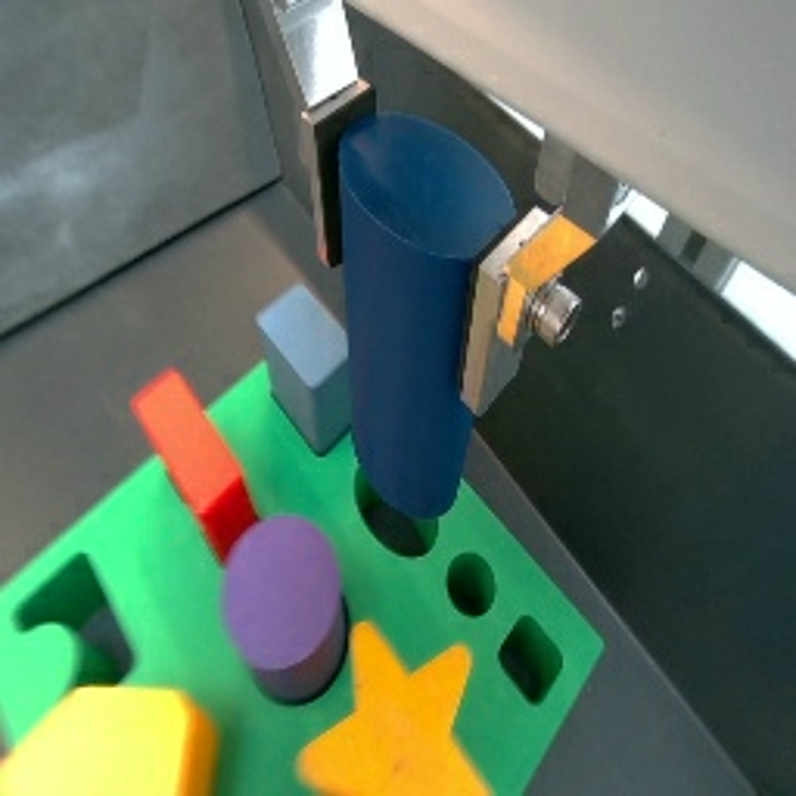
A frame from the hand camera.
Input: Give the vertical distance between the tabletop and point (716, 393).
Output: 116 mm.
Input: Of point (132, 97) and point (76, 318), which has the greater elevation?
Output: Point (132, 97).
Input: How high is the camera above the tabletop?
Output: 302 mm.
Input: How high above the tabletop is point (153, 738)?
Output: 100 mm.
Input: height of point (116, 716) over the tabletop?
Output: 100 mm.
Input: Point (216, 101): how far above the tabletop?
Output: 49 mm.
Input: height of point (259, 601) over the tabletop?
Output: 99 mm.
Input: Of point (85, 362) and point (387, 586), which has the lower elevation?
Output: Point (85, 362).
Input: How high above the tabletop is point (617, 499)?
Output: 45 mm.
